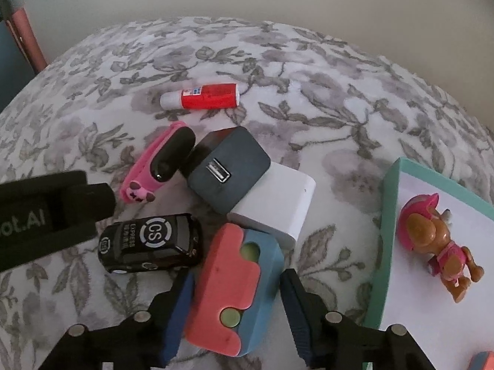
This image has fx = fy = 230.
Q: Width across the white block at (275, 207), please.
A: 34 mm
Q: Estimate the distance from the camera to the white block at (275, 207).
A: 122 mm
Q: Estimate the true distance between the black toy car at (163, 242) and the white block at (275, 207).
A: 63 mm
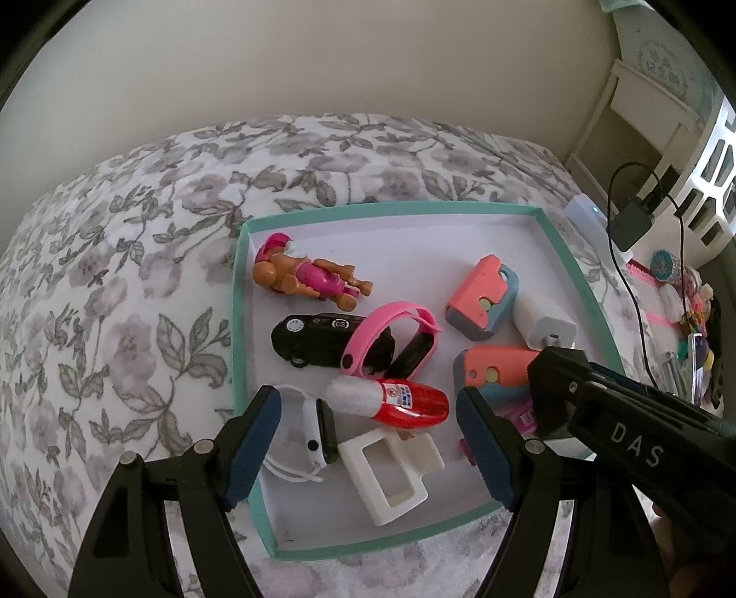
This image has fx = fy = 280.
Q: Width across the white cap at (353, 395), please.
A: 17 mm
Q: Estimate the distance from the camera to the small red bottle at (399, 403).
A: 133 mm
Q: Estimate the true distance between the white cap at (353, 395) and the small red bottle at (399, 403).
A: 24 mm
